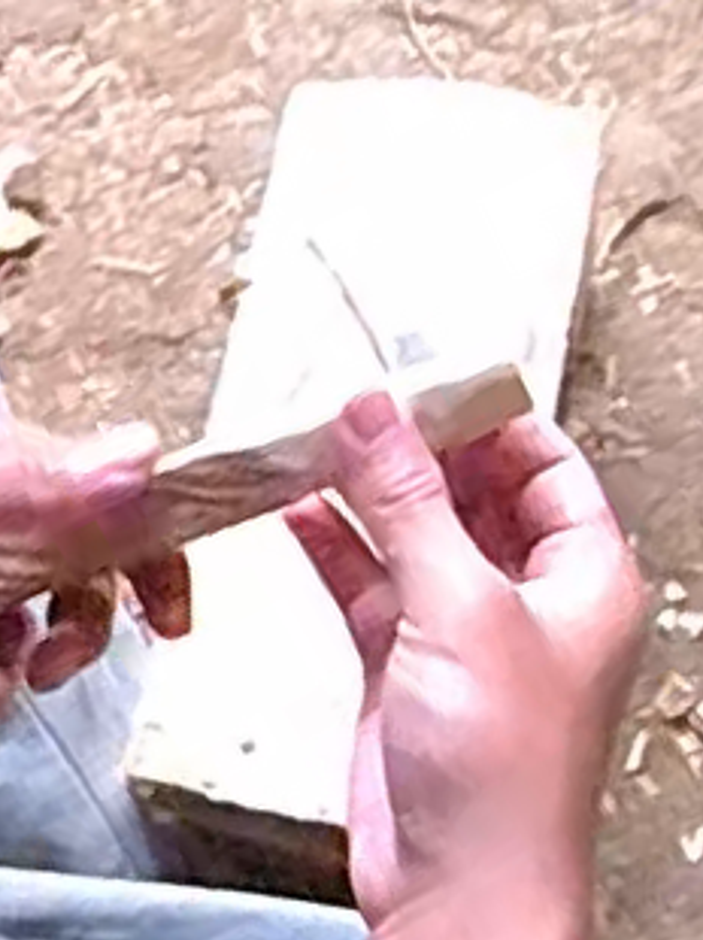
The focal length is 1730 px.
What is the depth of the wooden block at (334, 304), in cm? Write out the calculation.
Opposite edges: (459, 83), (270, 891)
Real size: about 29.0 cm
Size in pixels = sqrt((459 - 270)^2 + (891 - 83)^2) = 830 px
Depth = focal length * real size / size in pixels = 1730 * 29.0 / 830 = 60.4 cm
